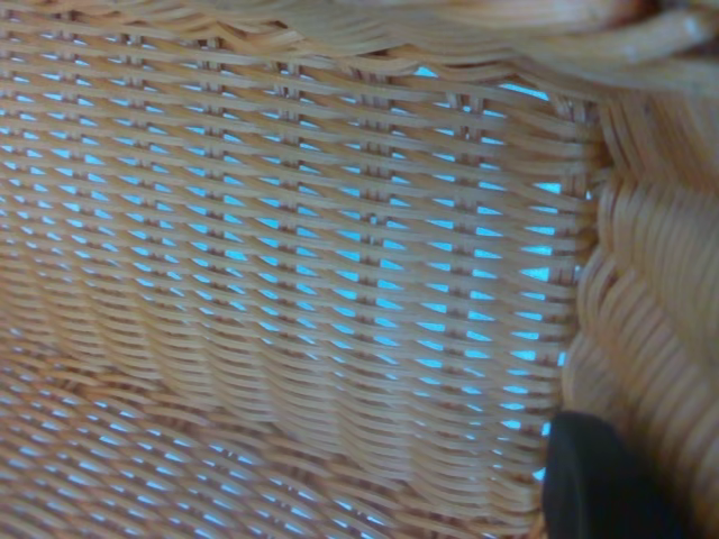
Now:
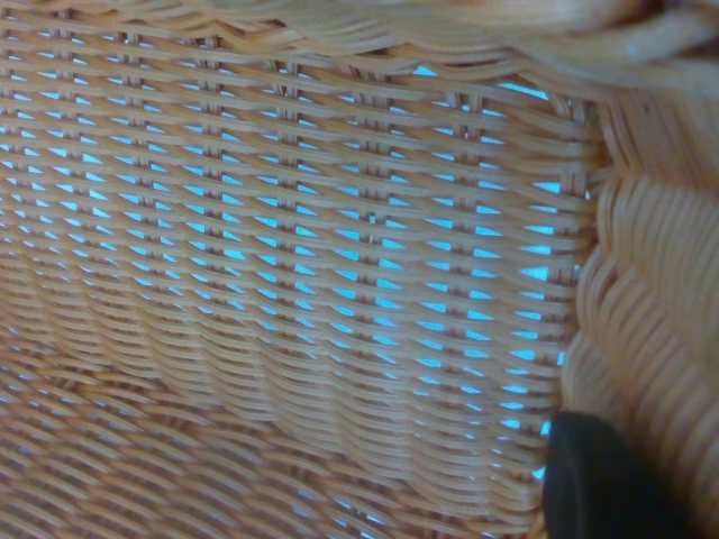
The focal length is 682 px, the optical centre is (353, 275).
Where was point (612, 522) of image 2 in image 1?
on the gripper
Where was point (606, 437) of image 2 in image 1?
on the gripper
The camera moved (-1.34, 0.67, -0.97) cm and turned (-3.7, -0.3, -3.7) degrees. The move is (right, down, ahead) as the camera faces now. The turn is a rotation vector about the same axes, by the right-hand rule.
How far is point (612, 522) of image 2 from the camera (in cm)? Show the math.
In image 1: it moves with the camera, so can't triangulate
Estimated depth: about 8.7 cm
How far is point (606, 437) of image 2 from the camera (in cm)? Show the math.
In image 1: it moves with the camera, so can't triangulate
Estimated depth: about 10.9 cm
